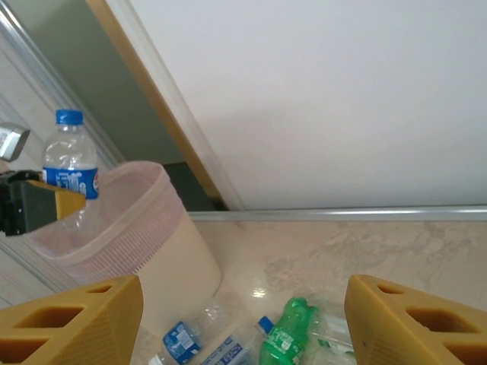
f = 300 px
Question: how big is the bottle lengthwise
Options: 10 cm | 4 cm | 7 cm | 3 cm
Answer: 10 cm

